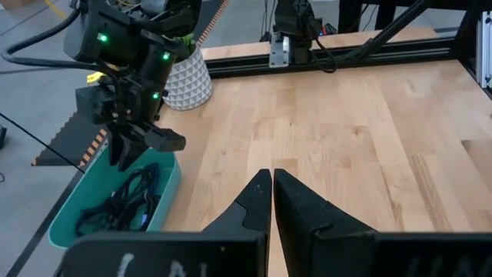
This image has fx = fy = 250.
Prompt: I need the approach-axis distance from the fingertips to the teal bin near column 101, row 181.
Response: 294 mm.

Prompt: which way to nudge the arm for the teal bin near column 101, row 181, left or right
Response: Left.

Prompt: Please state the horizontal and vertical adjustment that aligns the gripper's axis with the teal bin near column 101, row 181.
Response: Left: 273 mm, down: 163 mm.

